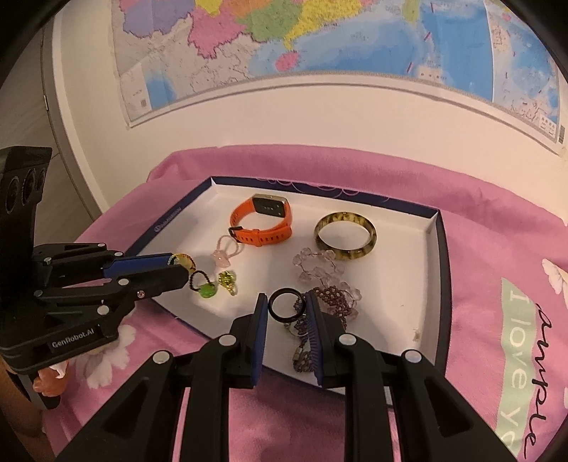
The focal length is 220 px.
Is the separation between point 304,279 and the camera under 35 cm? yes
Tell me the distance from the viewpoint to point 260,195. Answer in centimeters. A rough figure will do. Tell me briefly. 24 cm or so.
Which is nearer to us in this shot, point 361,232 or point 261,148? Tell me briefly. That would be point 361,232.
